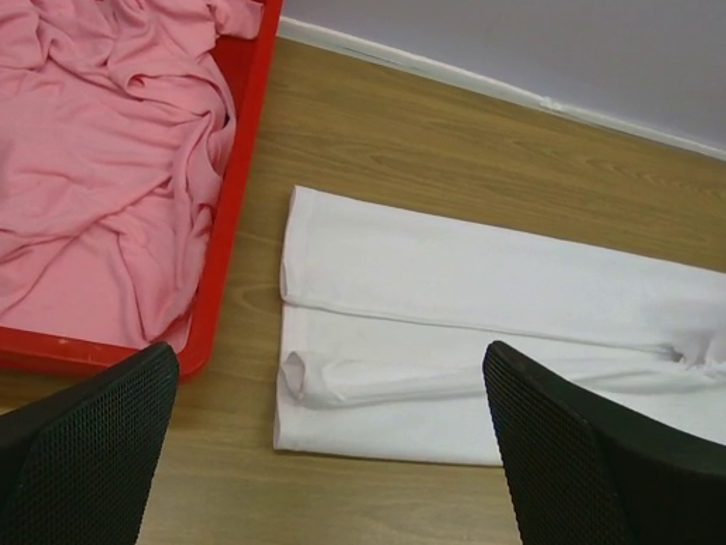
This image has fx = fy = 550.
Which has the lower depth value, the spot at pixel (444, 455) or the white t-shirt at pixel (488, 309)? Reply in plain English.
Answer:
Comparing the spot at pixel (444, 455) with the white t-shirt at pixel (488, 309), the nearer to the camera is the spot at pixel (444, 455).
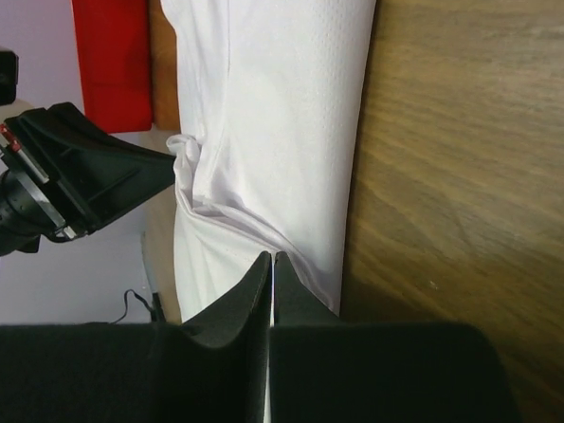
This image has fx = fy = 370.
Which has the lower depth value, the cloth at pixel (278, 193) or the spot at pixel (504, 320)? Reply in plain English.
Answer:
Comparing the cloth at pixel (278, 193) with the spot at pixel (504, 320), the nearer to the camera is the spot at pixel (504, 320).
